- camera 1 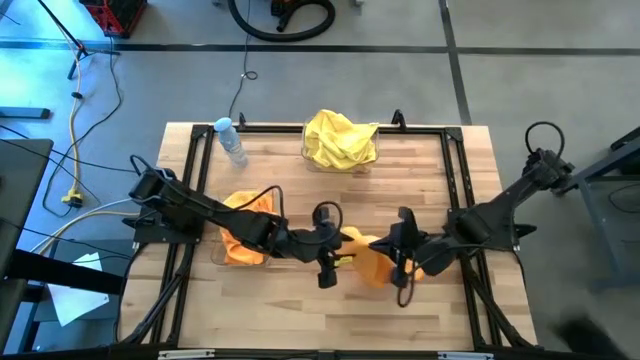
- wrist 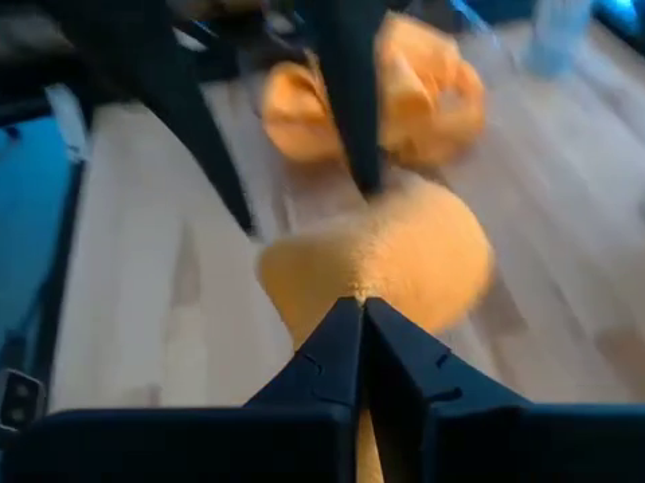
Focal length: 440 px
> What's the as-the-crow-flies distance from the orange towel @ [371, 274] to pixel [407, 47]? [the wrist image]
0.425 m
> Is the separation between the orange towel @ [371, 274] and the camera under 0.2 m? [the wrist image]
yes
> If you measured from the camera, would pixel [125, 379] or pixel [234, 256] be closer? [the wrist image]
pixel [125, 379]
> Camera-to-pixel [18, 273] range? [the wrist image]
0.453 m
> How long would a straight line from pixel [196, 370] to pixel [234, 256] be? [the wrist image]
0.119 m
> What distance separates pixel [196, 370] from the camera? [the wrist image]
0.370 m
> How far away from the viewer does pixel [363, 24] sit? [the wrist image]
0.135 m
